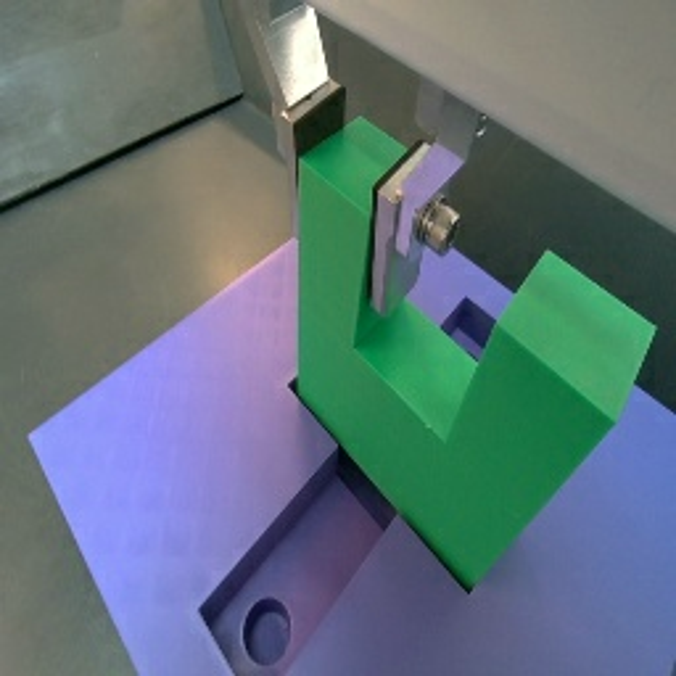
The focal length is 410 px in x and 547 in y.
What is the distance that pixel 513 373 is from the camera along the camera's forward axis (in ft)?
0.34

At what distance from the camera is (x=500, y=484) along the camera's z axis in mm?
122

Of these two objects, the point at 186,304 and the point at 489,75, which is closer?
the point at 489,75

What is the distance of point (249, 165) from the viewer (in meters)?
0.40

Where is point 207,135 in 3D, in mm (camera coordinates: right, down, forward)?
(-127, -156, 423)

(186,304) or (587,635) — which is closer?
(587,635)

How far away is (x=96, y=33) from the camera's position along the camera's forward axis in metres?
0.39

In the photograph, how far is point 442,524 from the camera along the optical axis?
6.09 inches

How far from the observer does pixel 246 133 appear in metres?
0.43

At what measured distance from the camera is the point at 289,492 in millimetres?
174

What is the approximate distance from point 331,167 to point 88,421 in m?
0.14

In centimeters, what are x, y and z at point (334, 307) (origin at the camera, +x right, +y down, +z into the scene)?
(0.1, -0.8, 14.7)

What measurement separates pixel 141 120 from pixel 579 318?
1.378 ft

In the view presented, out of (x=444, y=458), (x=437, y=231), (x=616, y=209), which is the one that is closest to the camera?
(x=437, y=231)

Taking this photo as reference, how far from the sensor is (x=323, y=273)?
0.14 meters

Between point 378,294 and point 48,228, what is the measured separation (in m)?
0.32

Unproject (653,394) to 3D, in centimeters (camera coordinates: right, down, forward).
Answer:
(22.3, 3.0, 28.1)

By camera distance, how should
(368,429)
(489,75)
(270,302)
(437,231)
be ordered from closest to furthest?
(489,75) → (437,231) → (368,429) → (270,302)

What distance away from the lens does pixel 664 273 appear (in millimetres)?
257

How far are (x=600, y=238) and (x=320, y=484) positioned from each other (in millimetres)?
228

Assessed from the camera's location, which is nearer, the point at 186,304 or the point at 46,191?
the point at 186,304

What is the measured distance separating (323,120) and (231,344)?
0.11 metres

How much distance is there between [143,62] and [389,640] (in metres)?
0.44
